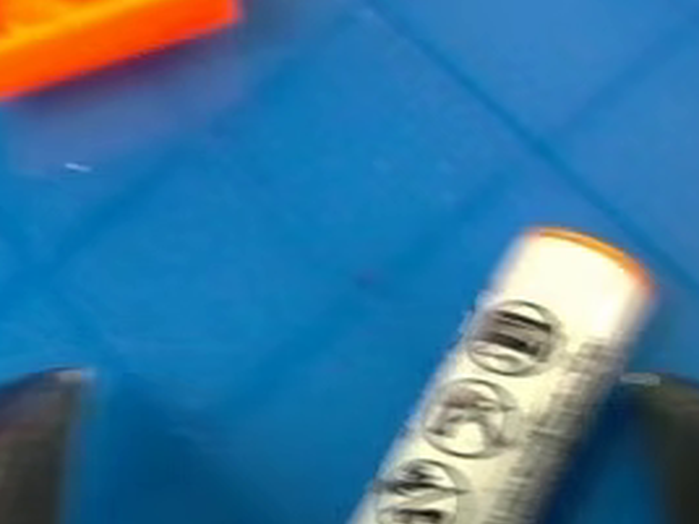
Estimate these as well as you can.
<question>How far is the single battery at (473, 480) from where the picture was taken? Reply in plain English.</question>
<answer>10cm from the camera.</answer>
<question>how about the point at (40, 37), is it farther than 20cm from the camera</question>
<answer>no</answer>
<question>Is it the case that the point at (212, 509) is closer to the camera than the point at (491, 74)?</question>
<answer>yes</answer>
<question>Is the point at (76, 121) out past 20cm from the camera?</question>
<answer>no</answer>
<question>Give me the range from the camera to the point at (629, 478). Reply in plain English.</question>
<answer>Approximately 11cm.</answer>
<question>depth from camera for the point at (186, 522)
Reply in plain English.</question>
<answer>That's 11cm.</answer>
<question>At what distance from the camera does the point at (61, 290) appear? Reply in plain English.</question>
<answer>Estimated at 12cm.</answer>
